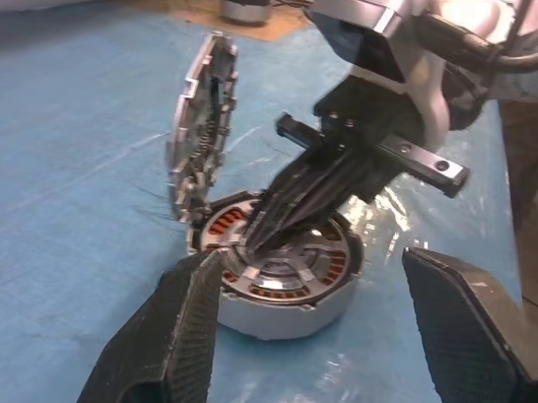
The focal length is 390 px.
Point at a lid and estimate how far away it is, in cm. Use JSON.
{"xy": [205, 105], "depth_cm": 18.1}
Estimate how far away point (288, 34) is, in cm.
64.4
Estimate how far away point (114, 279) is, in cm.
21.2
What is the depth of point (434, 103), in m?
0.19
